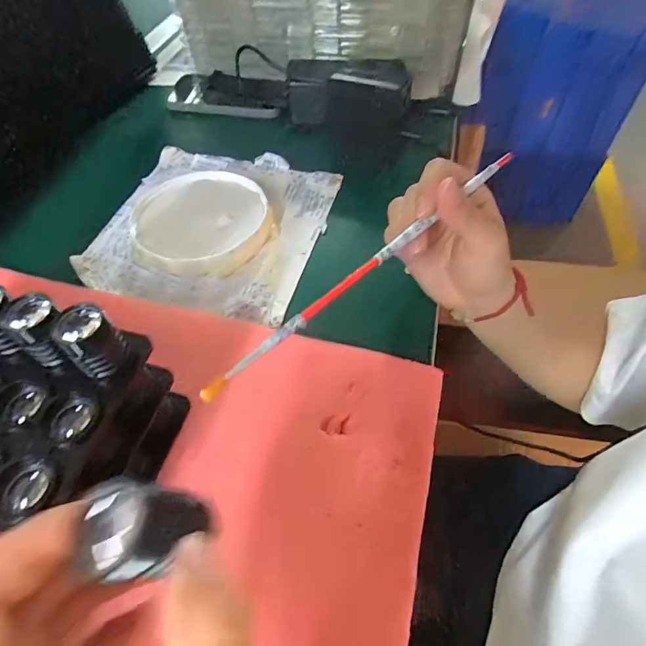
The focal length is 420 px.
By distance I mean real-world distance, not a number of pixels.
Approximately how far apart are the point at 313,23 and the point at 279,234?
0.941 ft

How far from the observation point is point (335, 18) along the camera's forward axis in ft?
1.59

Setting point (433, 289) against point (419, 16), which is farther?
point (419, 16)

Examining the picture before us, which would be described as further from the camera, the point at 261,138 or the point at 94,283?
the point at 261,138

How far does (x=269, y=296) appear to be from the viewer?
0.34m

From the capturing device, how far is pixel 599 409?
35.7cm

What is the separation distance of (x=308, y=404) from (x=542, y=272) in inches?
36.10

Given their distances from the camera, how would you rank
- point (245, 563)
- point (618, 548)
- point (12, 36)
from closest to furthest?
1. point (245, 563)
2. point (618, 548)
3. point (12, 36)

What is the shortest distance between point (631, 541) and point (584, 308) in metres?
0.90

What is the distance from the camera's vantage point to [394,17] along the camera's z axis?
475 mm

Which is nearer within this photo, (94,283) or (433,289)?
(433,289)

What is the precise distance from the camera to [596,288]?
3.242 feet

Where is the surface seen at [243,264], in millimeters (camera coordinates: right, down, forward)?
(-67, -49, 355)

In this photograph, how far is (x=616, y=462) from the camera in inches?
10.80

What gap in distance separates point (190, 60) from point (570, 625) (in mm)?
695

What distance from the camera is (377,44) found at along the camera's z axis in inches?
19.43

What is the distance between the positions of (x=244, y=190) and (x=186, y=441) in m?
0.25

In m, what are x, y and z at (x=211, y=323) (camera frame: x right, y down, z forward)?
(-0.084, 0.000, 0.320)

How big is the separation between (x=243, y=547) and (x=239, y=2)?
1.801 ft

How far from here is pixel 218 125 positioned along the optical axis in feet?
1.75

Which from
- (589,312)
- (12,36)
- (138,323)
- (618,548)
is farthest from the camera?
(589,312)

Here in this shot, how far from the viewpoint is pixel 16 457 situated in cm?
18.3

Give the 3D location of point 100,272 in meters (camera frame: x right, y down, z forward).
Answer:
(-0.189, -0.043, 0.361)
